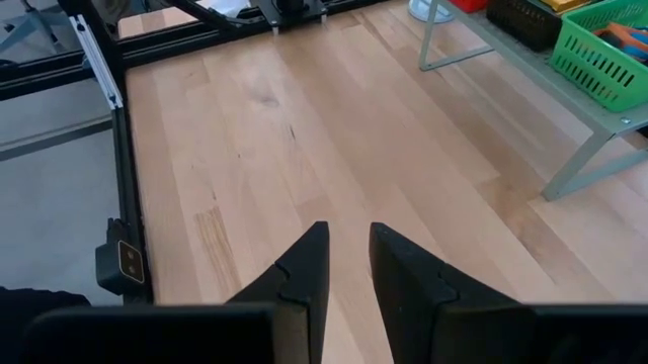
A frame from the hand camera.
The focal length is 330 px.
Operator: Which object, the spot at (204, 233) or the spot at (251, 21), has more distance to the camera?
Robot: spot at (251, 21)
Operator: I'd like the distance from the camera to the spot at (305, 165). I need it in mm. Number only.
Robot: 478
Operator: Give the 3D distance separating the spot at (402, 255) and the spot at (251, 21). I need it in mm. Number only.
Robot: 688
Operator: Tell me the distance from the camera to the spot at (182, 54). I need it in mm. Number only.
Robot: 639
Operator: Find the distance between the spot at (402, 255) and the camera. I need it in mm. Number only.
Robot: 80
